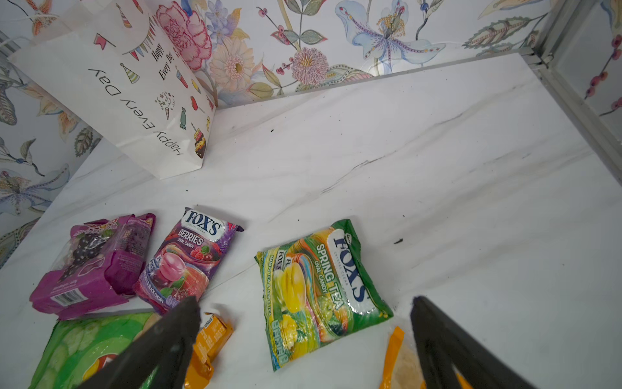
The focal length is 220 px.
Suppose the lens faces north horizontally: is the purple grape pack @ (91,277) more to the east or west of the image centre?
west
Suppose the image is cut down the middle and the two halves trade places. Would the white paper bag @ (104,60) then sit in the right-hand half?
yes
